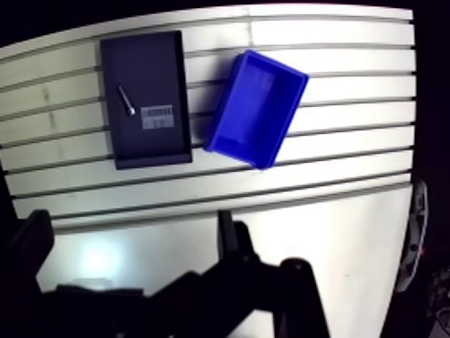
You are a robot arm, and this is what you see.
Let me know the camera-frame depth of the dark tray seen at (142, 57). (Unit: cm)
51.1 centimeters
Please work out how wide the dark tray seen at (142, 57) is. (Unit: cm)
12.7 centimeters
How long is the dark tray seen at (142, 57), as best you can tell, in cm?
20.6 centimeters
